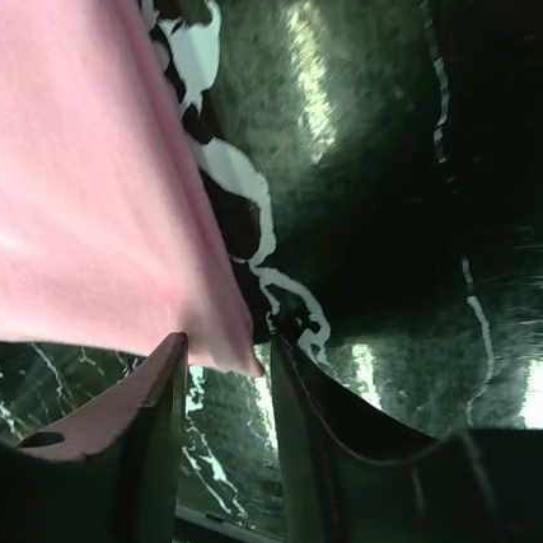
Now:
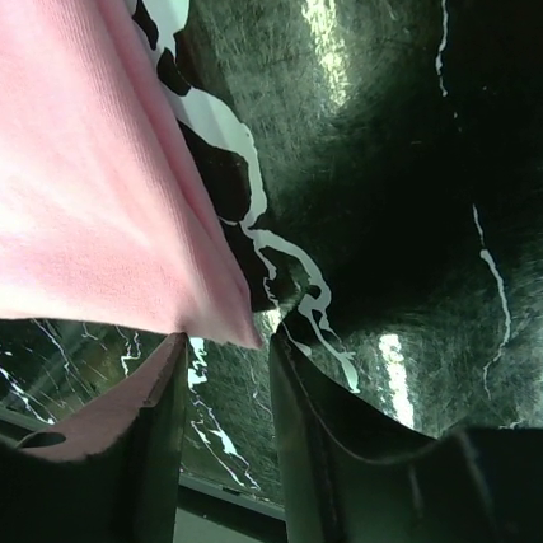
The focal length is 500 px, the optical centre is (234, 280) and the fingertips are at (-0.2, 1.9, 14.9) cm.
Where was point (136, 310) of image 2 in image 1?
[142, 336]
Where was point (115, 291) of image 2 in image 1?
[124, 319]
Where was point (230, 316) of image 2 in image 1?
[234, 344]
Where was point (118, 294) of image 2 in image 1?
[127, 321]
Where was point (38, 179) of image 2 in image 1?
[59, 212]
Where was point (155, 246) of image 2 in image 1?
[169, 278]
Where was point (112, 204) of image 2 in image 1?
[132, 239]
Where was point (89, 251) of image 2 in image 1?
[102, 280]
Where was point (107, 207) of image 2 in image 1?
[126, 242]
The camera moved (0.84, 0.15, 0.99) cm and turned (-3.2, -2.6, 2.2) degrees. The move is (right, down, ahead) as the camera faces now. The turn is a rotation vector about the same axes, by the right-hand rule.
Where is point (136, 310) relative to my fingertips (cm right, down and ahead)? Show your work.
Same point in image 1: (142, 336)
Lens distortion: small
Corrected for the turn = (142, 336) rotated by (3.2, 2.6, -2.2) degrees = (167, 311)
Shift in x = 167 - 136 = 31 px
Pixels from centre = 167 - 234 = -67 px
Depth = (focal length * move right - pixels from centre * move ahead) / shift = (500 * 0.84 - (-67) * 0.99) / 31 = (420 - (-66.33)) / 31 = 486.33 / 31 = 15.7 cm
Right of the camera = (x - centre x) * depth / focal length = (136 - 234) * 15.7 / 500 = -3.1 cm
Down from the camera = (y - centre y) * depth / focal length = (310 - 280) * 15.7 / 500 = 0.9 cm
From the fingertips = (right, down, depth) - fingertips = (-3.1, 0.9, 15.7) - (-0.2, 1.9, 14.9) = (-2.9, -1.0, 0.8) cm
If I closed now, would that point be between the fingertips? maybe
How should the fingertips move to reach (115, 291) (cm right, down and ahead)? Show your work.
Same point in image 1: (124, 319)
Lens distortion: small
Corrected for the turn = (124, 319) rotated by (3.2, 2.6, -2.2) degrees = (149, 294)
Shift in x = 149 - 115 = 34 px
Pixels from centre = 149 - 234 = -85 px
Depth = (focal length * move right - pixels from centre * move ahead) / shift = (500 * 0.84 - (-85) * 0.99) / 34 = (420 - (-84.15)) / 34 = 504.15 / 34 = 14.8 cm
Right of the camera = (x - centre x) * depth / focal length = (115 - 234) * 14.8 / 500 = -3.5 cm
Down from the camera = (y - centre y) * depth / focal length = (291 - 280) * 14.8 / 500 = 0.3 cm
From the fingertips = (right, down, depth) - fingertips = (-3.5, 0.3, 14.8) - (-0.2, 1.9, 14.9) = (-3.3, -1.6, -0.1) cm
If I closed now, would that point be between the fingertips? maybe
